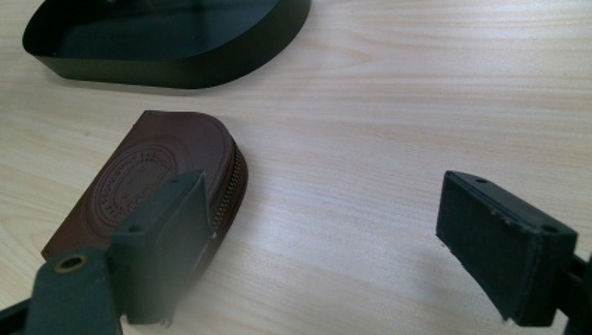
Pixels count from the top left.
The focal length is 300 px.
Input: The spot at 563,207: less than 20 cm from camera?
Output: yep
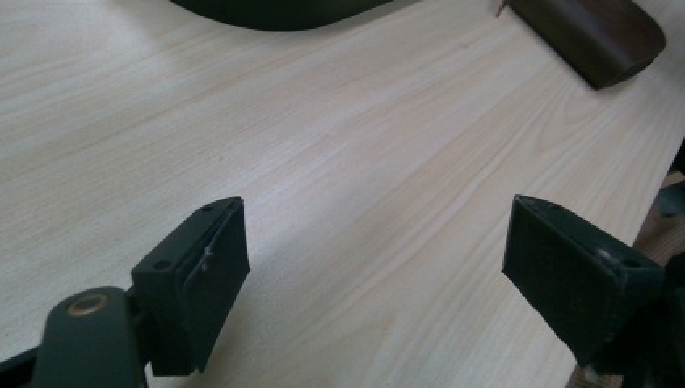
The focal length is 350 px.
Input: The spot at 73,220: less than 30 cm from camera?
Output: yep
